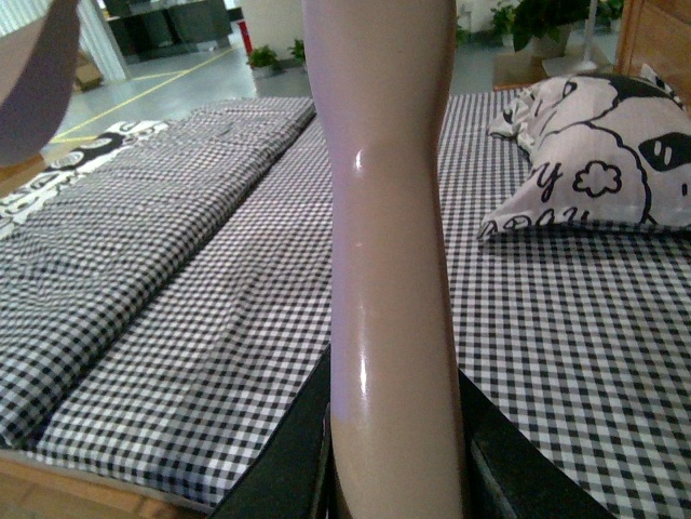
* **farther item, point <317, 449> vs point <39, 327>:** point <39, 327>
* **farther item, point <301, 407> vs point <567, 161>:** point <567, 161>
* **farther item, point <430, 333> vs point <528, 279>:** point <528, 279>
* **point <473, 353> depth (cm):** 60.8
